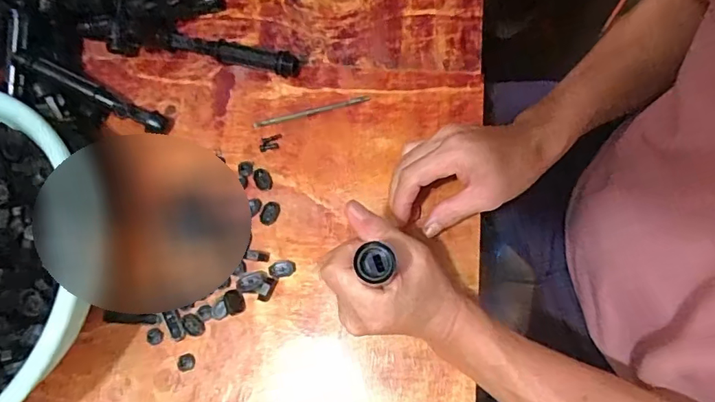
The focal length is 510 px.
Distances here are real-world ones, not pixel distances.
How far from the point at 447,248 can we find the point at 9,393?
35.3 cm

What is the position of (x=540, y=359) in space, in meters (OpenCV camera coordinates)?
(0.136, 0.118, 0.376)

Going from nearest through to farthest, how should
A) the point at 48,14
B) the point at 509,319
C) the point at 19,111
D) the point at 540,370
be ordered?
the point at 540,370 → the point at 19,111 → the point at 48,14 → the point at 509,319

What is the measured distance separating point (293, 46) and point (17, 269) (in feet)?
1.041

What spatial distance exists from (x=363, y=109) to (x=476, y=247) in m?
0.169

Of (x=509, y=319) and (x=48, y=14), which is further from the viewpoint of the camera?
(x=509, y=319)

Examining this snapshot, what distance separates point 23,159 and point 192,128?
0.468ft

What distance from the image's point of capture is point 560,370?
0.372 metres

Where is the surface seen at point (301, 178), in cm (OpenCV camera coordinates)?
(-5.3, -2.2, 48.0)

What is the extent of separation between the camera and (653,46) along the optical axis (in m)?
0.409

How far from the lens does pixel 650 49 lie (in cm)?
41.0

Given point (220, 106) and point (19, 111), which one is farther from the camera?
point (220, 106)

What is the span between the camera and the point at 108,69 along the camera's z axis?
525mm

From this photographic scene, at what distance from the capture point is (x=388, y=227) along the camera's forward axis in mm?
354

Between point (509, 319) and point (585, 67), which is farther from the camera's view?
point (509, 319)

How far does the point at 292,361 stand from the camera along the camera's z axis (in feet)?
1.457

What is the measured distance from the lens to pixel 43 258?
1.365ft

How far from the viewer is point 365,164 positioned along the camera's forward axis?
479 mm

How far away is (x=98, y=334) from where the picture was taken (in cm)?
45.3

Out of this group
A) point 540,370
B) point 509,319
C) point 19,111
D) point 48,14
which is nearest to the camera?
point 540,370

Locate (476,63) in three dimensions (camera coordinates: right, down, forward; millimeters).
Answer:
(118, -136, 500)

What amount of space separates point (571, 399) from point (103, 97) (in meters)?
0.477

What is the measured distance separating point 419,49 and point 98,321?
39.4cm
